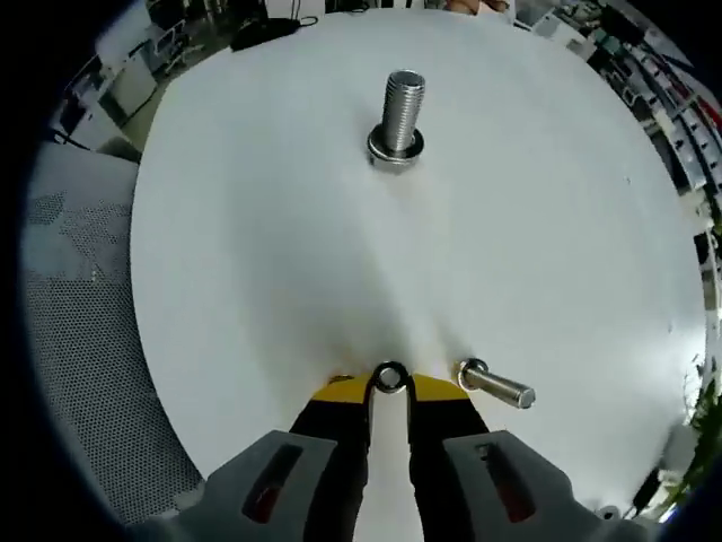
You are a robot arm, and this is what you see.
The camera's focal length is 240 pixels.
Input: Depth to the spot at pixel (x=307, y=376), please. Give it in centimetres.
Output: 11.9
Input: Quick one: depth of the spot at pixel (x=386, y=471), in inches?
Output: 4.3
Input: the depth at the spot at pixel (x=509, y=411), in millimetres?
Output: 118
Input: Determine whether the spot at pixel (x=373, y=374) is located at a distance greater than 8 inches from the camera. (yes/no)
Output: no
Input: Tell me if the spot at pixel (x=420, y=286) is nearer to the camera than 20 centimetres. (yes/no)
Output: yes
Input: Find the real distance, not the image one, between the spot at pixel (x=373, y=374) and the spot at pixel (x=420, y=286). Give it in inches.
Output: 2.1
